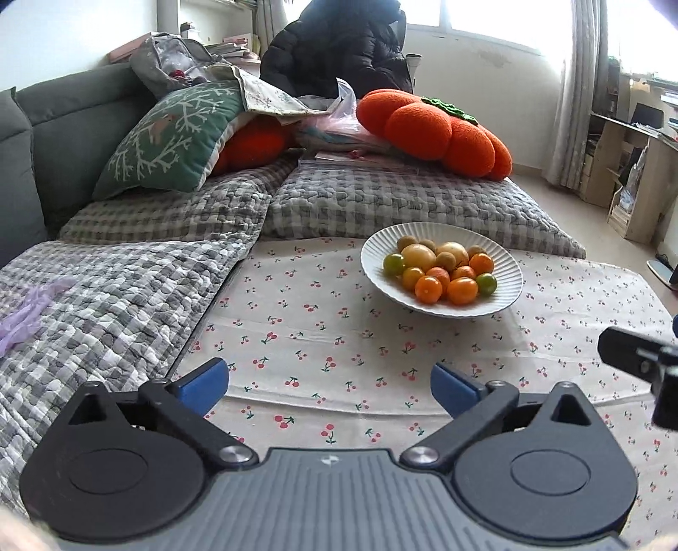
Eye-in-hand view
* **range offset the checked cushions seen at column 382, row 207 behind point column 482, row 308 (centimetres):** 17.3
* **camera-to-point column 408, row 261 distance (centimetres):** 38.4
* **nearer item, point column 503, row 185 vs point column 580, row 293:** point column 580, row 293
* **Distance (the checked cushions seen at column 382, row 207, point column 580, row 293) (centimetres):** 35.9
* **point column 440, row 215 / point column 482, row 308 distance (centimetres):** 21.7
